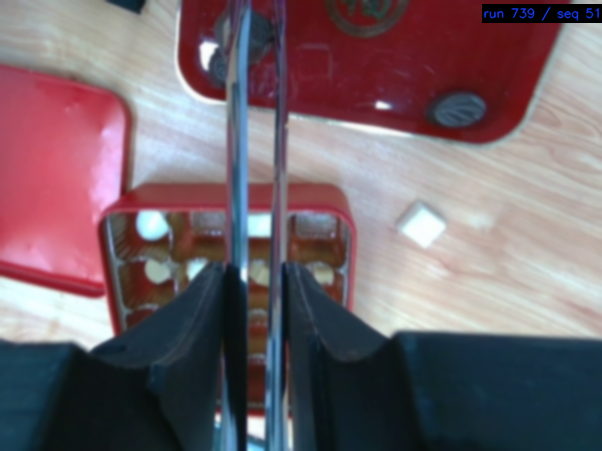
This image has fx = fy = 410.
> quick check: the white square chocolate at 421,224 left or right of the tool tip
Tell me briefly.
Right, I think.
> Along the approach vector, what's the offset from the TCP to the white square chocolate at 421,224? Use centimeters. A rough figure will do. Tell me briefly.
11 centimetres or so.
